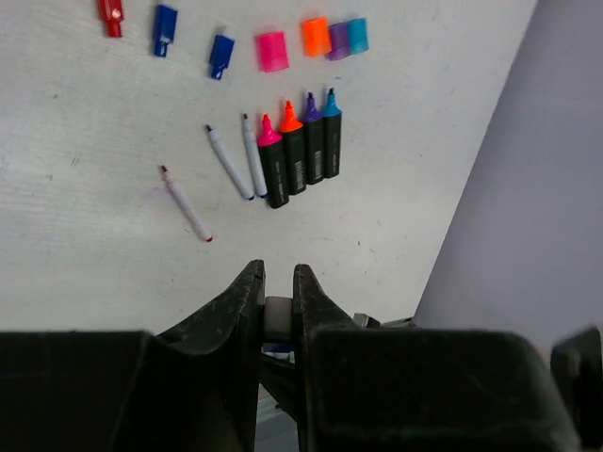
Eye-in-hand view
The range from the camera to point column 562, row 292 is sixty-two centimetres.
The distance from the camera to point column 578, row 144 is sixty-one centimetres.
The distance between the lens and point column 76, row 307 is thirty centimetres.
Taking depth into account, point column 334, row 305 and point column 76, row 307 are twenty-nine centimetres apart.
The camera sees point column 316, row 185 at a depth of forty-four centimetres.
